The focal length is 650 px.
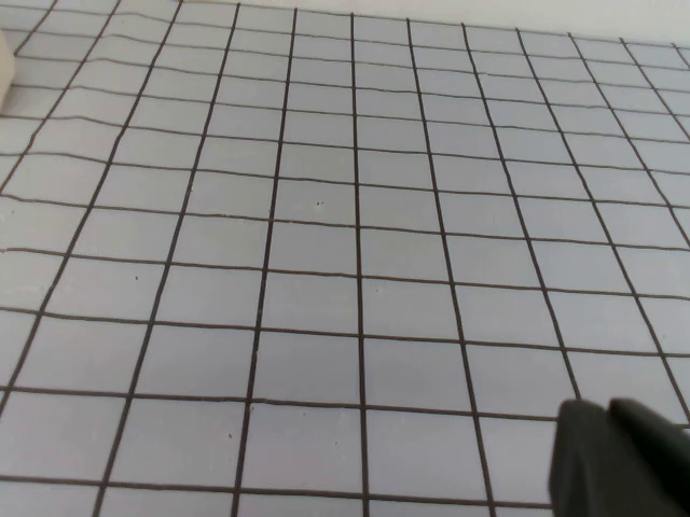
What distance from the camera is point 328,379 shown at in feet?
1.096

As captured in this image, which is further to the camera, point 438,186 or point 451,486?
point 438,186

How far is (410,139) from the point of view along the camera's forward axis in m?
0.502

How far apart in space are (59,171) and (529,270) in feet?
0.996

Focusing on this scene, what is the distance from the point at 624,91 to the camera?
2.005 ft

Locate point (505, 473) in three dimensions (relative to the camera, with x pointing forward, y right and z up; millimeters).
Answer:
(311, 77, -95)

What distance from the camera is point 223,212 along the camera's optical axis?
1.351 ft

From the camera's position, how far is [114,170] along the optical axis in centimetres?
42.5

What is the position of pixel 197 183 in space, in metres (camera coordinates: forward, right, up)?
(0.428, -0.095, 0.058)

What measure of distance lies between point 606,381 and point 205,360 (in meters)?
0.216

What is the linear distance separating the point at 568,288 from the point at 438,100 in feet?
0.714

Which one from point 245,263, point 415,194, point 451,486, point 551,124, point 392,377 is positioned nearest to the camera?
point 451,486

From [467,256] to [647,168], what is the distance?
0.206 meters

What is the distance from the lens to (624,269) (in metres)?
0.430

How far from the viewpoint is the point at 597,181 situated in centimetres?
49.8

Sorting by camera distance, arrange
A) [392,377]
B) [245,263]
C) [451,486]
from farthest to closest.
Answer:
[245,263] → [392,377] → [451,486]

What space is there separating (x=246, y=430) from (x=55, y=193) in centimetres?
20.2

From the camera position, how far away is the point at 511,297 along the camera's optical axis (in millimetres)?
396

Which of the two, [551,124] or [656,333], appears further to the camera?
[551,124]

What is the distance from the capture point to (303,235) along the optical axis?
0.408 metres

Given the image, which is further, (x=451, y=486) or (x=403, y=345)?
(x=403, y=345)

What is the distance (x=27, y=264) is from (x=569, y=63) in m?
0.517

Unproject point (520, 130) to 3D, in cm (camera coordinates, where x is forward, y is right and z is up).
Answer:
(53.4, 14.4, 11.5)
